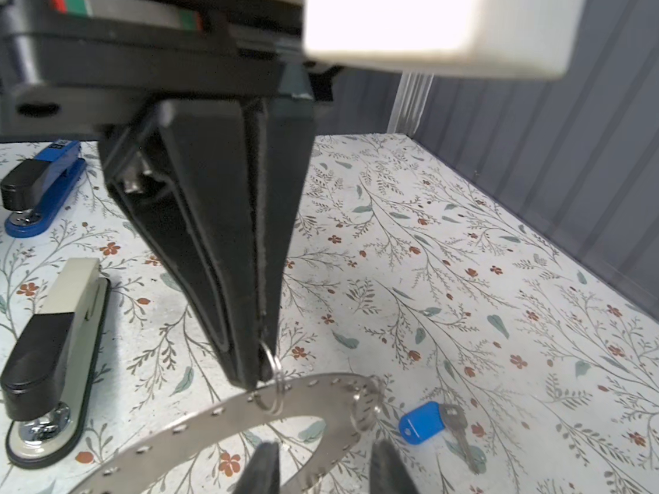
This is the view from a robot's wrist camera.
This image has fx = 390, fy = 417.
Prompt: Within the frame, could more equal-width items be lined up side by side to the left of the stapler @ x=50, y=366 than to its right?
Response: No.

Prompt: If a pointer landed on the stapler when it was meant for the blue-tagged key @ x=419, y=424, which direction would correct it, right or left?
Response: Right.

